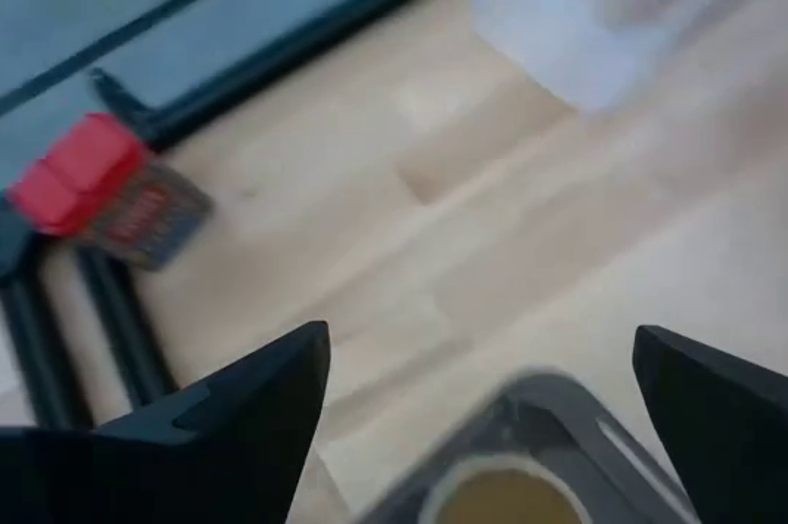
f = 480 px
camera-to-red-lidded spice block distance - 25.1 centimetres
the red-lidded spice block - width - 6.1 centimetres
